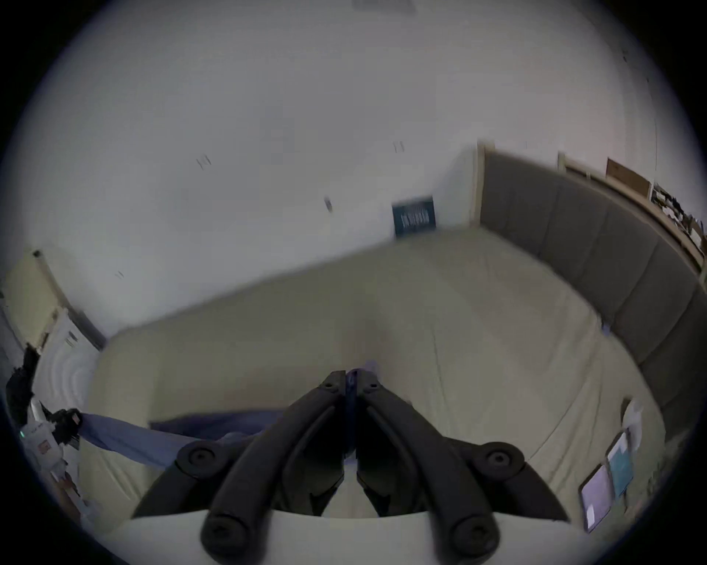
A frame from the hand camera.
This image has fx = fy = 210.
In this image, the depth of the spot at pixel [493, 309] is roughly 0.41 m.
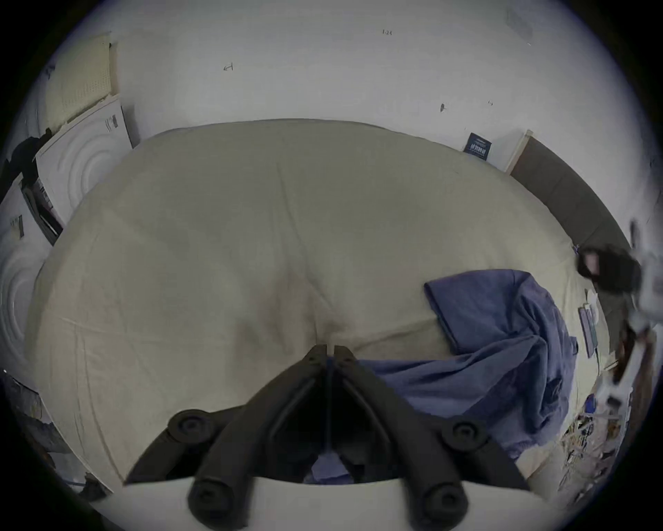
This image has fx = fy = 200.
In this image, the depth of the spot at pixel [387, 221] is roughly 0.29 m.
